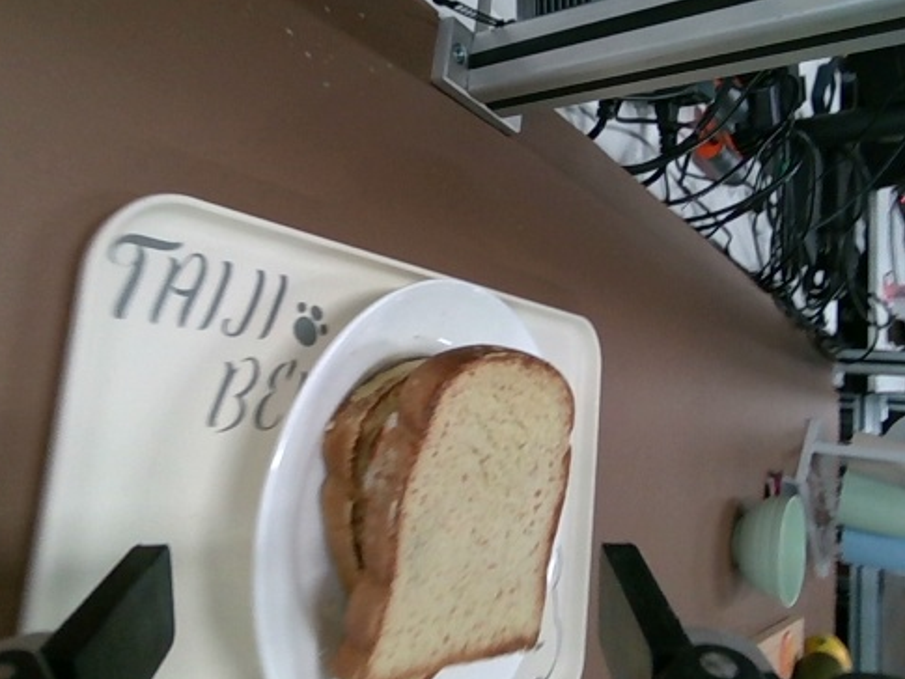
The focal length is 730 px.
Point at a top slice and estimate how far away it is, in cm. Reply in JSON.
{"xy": [474, 528], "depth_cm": 30.9}
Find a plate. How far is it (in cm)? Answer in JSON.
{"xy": [295, 575], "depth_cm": 31.4}
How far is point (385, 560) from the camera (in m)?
0.281
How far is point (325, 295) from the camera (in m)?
0.334
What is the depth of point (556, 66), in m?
0.377
